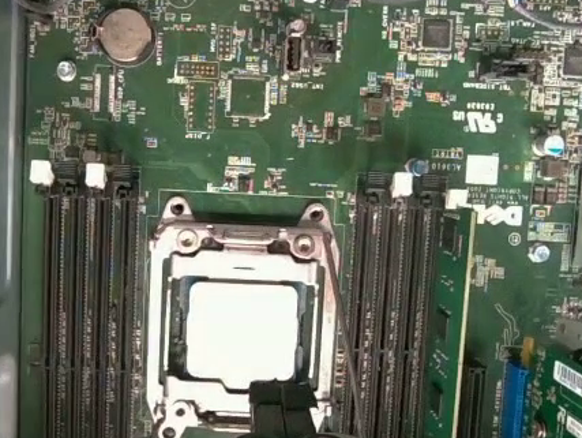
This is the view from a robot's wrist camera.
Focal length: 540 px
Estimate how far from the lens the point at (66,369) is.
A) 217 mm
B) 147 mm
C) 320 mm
A
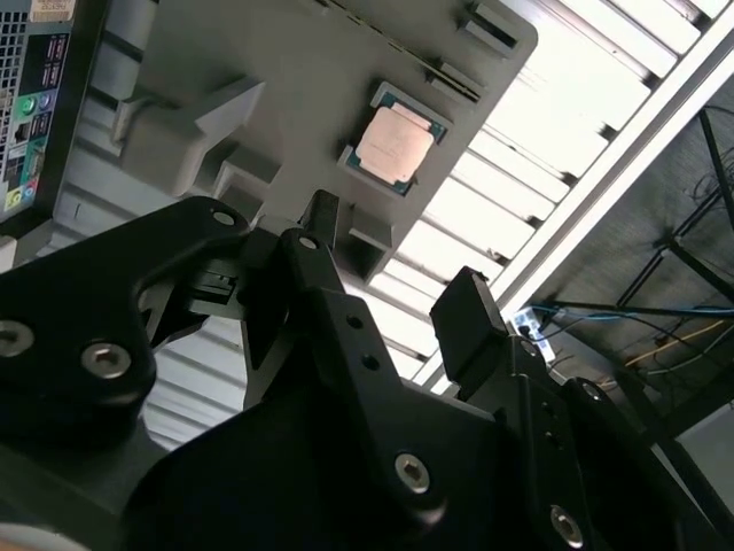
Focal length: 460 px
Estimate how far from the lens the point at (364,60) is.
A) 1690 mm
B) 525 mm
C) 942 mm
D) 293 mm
D
